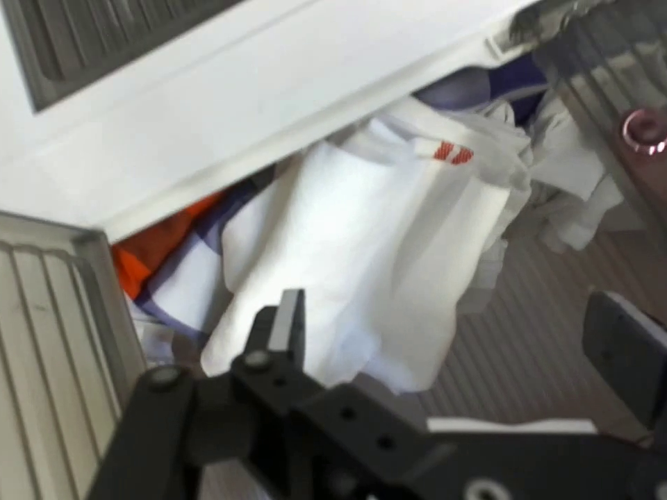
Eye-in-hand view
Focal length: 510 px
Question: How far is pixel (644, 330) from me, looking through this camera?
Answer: Roughly 13.2 cm.

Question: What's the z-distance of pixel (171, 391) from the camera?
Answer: 10.2 cm, roughly.

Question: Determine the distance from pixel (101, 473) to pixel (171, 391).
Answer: Approximately 2.1 cm.

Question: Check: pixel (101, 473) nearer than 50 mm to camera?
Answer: no

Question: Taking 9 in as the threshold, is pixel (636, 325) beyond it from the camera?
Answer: no

